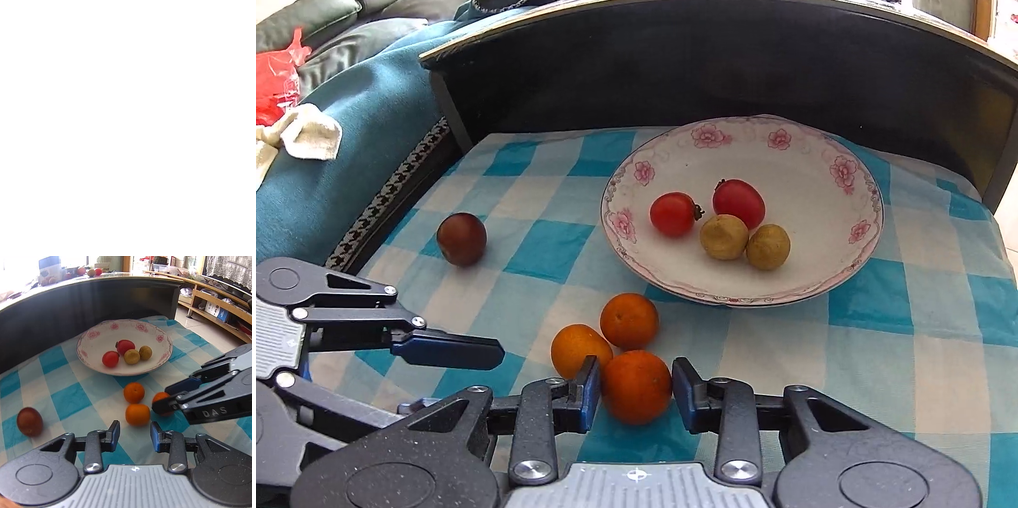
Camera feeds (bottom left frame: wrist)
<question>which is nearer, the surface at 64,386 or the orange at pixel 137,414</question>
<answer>The orange at pixel 137,414 is the nearer one.</answer>
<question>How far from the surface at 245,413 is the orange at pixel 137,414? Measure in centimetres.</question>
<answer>~12.1 centimetres</answer>
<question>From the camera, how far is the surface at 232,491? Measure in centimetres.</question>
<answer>It's 3.0 centimetres away.</answer>
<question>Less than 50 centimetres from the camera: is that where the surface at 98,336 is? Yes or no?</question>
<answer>yes</answer>
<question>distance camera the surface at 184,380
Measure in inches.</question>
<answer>Roughly 6.8 inches from the viewpoint.</answer>
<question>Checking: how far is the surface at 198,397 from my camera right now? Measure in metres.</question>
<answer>The camera is 0.108 metres from the surface at 198,397.</answer>
